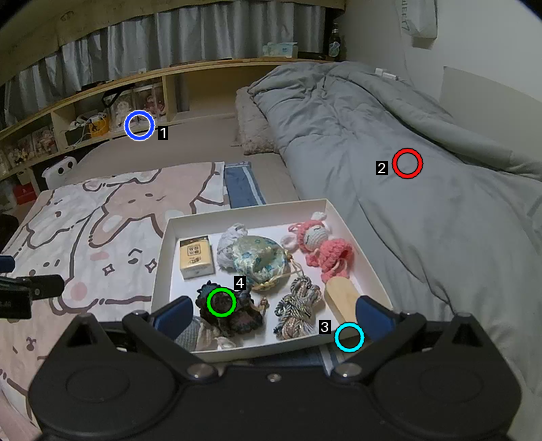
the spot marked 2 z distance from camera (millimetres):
444
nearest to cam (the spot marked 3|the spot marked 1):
spot marked 3
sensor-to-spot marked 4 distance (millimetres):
292
